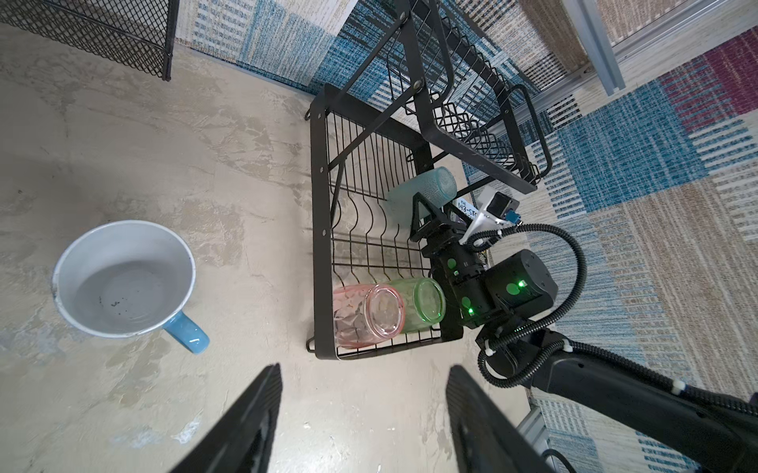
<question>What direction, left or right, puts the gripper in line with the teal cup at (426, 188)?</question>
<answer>right</answer>
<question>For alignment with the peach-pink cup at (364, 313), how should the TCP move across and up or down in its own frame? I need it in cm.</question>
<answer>left by 0.2, down by 13.4</answer>
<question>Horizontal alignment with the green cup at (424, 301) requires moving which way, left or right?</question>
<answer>right</answer>
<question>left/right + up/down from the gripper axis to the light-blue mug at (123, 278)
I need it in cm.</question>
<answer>left by 24.9, down by 7.6</answer>
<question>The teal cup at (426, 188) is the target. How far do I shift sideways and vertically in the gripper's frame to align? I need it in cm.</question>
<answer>right by 10.6, down by 6.2</answer>
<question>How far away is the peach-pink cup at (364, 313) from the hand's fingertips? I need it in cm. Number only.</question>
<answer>22.0</answer>
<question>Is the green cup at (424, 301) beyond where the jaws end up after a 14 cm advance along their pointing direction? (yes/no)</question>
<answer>yes</answer>
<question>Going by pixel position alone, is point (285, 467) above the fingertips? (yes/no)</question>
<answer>no</answer>
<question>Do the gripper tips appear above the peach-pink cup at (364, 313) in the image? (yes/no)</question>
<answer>no</answer>
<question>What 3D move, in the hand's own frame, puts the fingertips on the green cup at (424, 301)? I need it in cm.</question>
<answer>right by 8.2, down by 16.6, forward by 22.9</answer>
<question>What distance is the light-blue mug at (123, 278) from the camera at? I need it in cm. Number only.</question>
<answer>27.1</answer>
